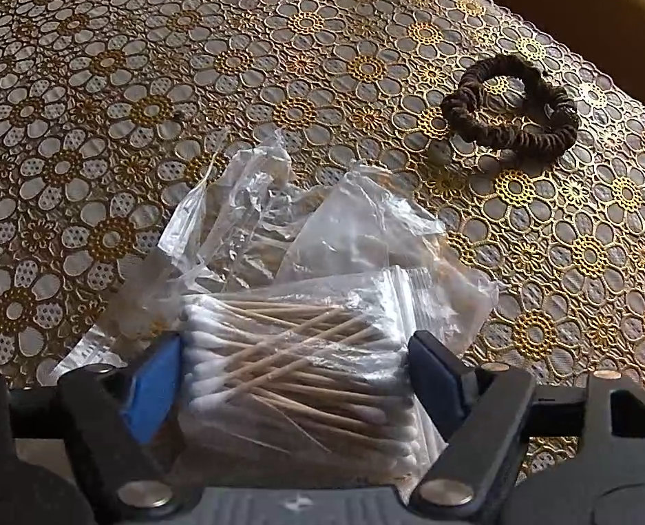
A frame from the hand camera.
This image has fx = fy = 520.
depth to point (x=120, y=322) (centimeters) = 16
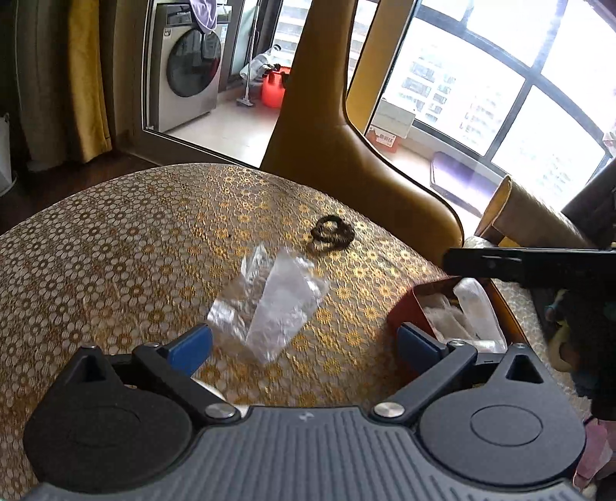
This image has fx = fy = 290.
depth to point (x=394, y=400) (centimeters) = 6
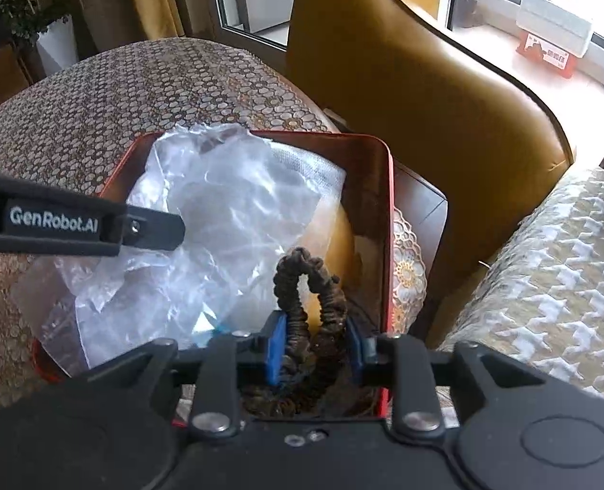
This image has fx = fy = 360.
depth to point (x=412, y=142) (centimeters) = 55
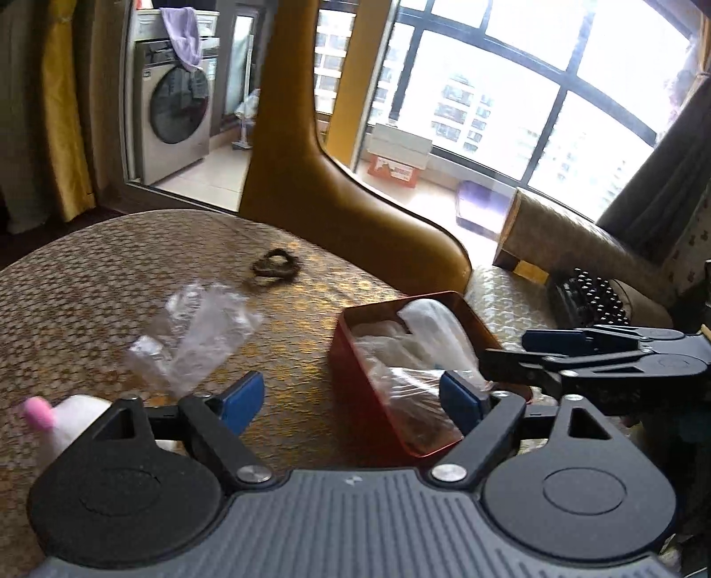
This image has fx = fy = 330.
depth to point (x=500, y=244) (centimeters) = 72
